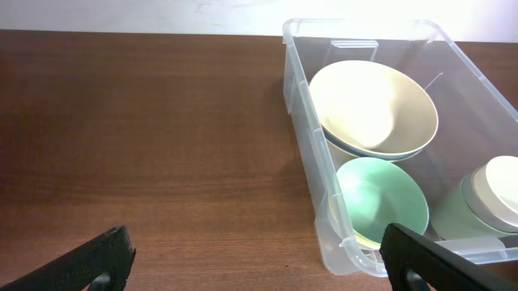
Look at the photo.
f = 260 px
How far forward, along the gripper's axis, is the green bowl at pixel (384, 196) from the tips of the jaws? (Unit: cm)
About 23 cm, forward only.

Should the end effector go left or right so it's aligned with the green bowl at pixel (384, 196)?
Looks like right.

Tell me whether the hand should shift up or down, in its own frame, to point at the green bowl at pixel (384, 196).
The gripper should go down.

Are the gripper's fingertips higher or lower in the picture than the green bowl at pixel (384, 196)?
The gripper's fingertips are lower in the picture.

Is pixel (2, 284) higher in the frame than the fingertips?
No.

